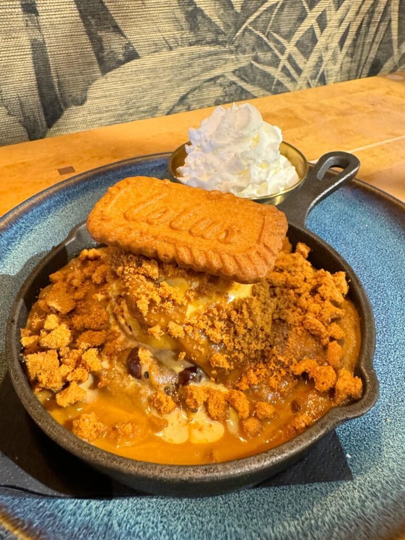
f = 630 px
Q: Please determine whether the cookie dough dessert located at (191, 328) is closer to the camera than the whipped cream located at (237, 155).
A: yes
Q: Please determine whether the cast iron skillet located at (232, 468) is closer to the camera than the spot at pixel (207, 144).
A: yes
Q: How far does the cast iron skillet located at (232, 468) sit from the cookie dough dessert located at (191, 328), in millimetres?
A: Somewhere around 46 mm.
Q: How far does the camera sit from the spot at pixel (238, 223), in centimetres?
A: It's roughly 20.6 cm from the lens.
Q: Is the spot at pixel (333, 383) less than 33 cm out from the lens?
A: yes
